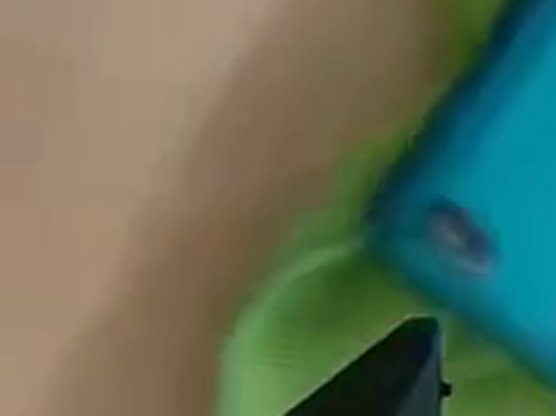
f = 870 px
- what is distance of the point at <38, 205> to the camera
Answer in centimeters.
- 14.2 centimeters
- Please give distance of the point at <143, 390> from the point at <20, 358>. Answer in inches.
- 0.8 inches
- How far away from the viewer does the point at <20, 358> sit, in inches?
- 5.7 inches
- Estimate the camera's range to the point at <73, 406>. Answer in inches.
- 5.8 inches
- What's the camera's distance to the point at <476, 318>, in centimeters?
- 15.3 centimeters
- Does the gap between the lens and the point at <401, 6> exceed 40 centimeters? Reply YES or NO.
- NO
